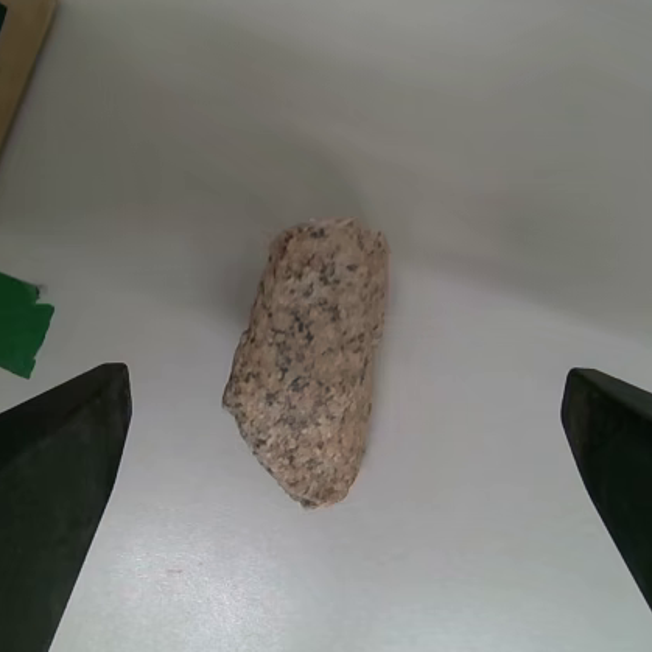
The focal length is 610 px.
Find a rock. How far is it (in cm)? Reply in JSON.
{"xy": [296, 396], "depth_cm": 13.2}
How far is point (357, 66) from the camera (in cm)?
16.4
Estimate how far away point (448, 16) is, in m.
0.161
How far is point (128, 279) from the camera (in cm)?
17.2
